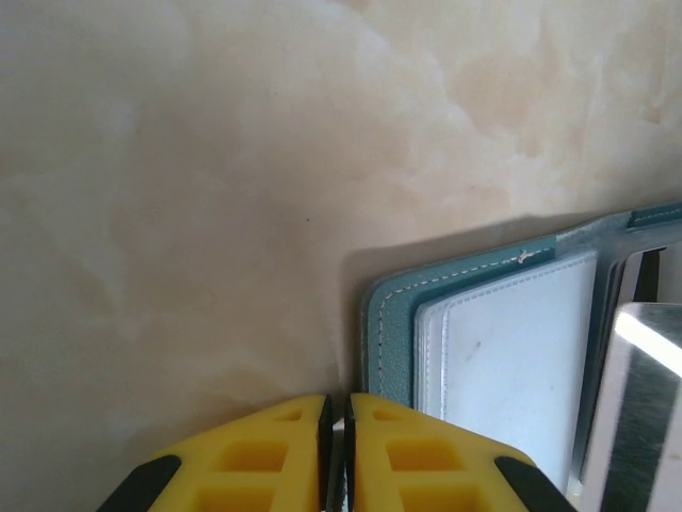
Query: From the camera's point of view, is the surface at (416,155) more than 20 centimeters away? (Y/N)
Result: N
Query: From the camera's point of view, is the surface at (619,78) more than 5.6 centimeters away? (Y/N)
Result: Y
Query: From the camera's point of view, is the surface at (407,315) more than 21 centimeters away? (Y/N)
Result: N
Query: From the camera's point of view, is the surface at (68,492) more than 10 centimeters away? (Y/N)
Result: N
Query: From the camera's point of view, is the surface at (322,28) more than 5 centimeters away? (Y/N)
Result: Y
Query: From the camera's point of view, is the surface at (456,325) more than 4.5 centimeters away? (Y/N)
Result: Y
Query: How far back from the lens is the surface at (32,342), in centimetres? A rough figure will do.
Result: 6
